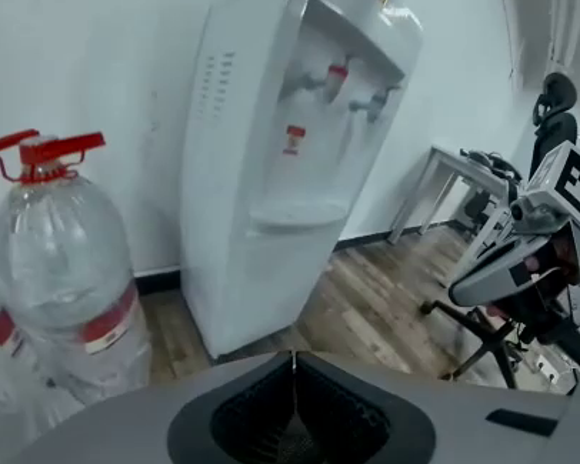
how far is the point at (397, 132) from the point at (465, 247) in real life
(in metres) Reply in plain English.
They're about 2.370 m apart.
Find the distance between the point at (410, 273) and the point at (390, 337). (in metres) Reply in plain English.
approx 0.652 m
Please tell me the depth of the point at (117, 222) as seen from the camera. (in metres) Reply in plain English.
The point at (117, 222) sits about 0.342 m away.
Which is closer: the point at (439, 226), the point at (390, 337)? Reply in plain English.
Pretty sure it's the point at (390, 337).
